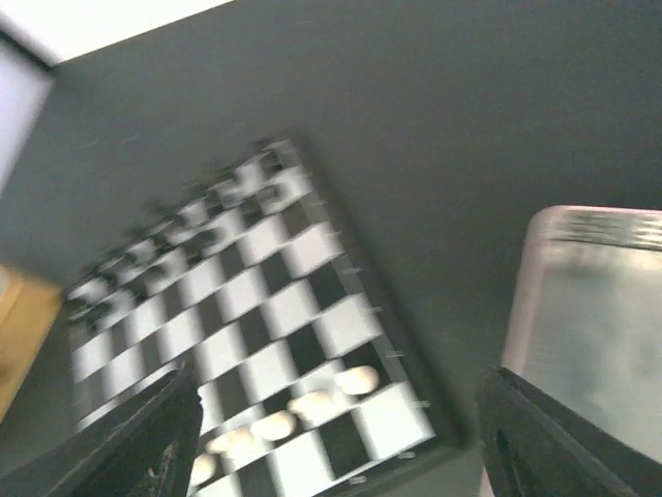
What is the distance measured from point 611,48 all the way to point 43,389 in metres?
0.556

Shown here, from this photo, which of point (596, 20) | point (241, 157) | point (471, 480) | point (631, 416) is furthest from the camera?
point (241, 157)

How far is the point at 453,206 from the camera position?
0.279 m

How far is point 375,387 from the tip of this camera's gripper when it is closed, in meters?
0.155

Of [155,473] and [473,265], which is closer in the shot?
[155,473]

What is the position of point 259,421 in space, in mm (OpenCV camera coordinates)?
(-44, 113, 264)

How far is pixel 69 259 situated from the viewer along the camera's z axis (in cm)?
45.0

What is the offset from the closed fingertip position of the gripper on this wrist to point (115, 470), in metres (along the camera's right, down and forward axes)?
(-0.035, 0.000, -0.035)

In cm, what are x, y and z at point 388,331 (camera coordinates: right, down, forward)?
(3.8, 5.1, 25.1)

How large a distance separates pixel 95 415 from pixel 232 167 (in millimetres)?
237

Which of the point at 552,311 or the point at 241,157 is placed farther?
the point at 241,157

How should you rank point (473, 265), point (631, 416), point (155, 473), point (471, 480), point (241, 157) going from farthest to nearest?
point (241, 157), point (473, 265), point (471, 480), point (631, 416), point (155, 473)

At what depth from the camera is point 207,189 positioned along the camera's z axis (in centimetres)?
36.9

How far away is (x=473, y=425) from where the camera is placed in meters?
0.226

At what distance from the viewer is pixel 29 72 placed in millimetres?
708

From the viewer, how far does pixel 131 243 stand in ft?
1.270

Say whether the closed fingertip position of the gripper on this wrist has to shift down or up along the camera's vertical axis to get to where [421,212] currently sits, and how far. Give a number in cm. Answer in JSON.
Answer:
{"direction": "up", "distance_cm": 5.9}

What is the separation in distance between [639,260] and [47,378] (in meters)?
0.494

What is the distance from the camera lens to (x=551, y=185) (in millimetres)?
256

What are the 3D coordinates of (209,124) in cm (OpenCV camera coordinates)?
(-12.6, -13.4, 43.2)

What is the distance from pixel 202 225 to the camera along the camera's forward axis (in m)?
0.355

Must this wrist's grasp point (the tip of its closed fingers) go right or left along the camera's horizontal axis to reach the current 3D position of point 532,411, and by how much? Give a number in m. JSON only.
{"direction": "right", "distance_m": 0.032}

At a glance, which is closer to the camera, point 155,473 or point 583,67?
point 155,473

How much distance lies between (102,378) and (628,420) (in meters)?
0.367

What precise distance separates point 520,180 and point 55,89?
2.357 feet

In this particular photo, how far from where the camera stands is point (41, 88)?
2.380 ft

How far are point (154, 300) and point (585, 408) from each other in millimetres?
316
